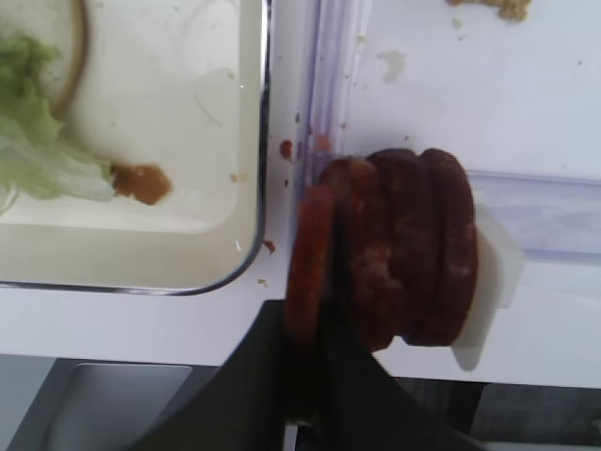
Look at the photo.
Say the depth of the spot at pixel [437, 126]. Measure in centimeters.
Roughly 15.7 cm
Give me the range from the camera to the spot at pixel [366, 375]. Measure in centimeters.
Roughly 8.3 cm
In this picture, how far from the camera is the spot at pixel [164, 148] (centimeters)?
Roughly 15.8 cm
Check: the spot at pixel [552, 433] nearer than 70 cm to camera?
No
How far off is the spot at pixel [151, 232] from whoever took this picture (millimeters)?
Roughly 174 mm
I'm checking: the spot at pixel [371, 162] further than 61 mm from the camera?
Yes
